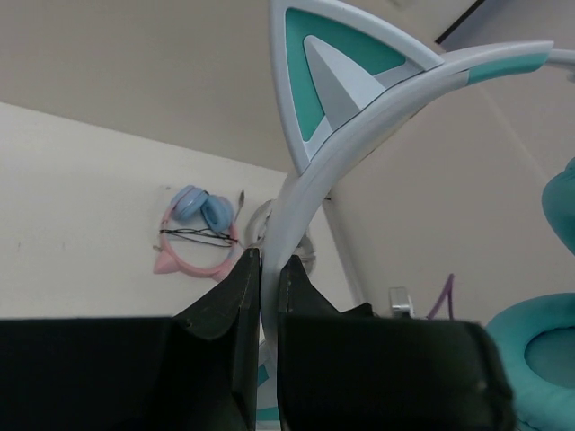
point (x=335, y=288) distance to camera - 999 mm
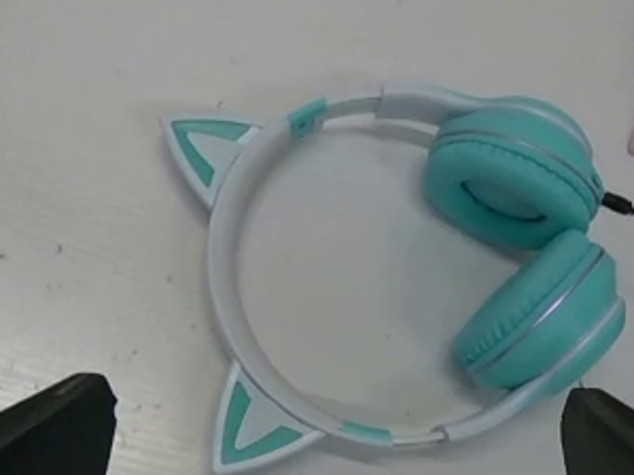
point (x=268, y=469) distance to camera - 381 mm
